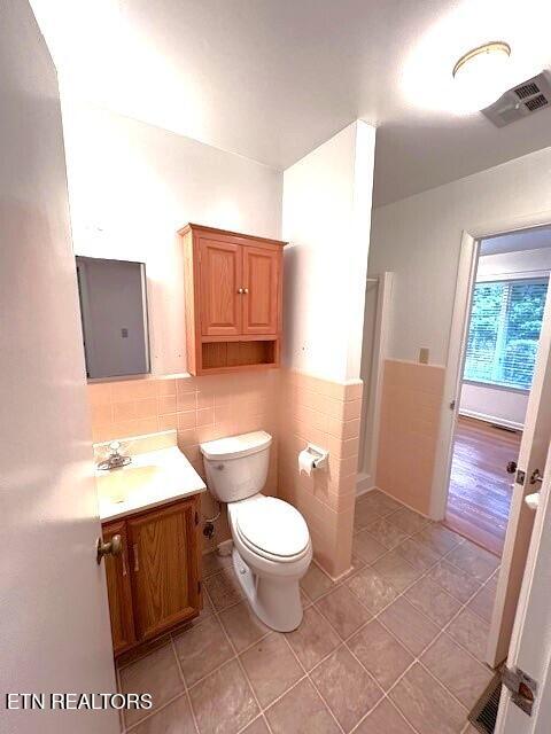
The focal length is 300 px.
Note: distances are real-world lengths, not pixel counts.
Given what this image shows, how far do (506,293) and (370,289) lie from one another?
10.1 feet

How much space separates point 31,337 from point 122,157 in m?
1.31

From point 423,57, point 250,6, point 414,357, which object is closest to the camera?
point 250,6

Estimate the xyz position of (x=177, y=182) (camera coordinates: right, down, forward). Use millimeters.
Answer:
(-497, -934, 1500)

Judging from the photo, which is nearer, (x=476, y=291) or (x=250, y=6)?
(x=250, y=6)

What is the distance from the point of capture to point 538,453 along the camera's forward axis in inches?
44.4

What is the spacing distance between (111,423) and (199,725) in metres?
1.23

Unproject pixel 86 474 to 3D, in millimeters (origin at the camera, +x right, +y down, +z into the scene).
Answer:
(-500, 284, 783)

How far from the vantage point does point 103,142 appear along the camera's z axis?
1313mm

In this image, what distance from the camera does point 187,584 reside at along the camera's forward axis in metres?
1.36

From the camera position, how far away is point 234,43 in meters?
0.99

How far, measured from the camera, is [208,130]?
143cm

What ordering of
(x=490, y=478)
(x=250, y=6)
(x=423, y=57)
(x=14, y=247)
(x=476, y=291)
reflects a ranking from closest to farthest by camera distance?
(x=14, y=247) < (x=250, y=6) < (x=423, y=57) < (x=490, y=478) < (x=476, y=291)

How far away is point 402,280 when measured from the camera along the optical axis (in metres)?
2.28

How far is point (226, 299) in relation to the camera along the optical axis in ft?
5.10

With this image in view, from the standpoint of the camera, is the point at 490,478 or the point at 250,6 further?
the point at 490,478

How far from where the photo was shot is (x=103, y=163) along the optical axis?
1320mm

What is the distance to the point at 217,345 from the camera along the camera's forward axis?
1.72 metres

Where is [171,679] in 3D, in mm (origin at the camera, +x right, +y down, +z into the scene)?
(-432, 1301, 1230)

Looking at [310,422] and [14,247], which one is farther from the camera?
[310,422]

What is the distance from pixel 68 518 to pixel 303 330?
1422 mm

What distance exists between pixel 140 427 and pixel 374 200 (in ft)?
7.42

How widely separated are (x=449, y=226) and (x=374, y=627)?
237 centimetres
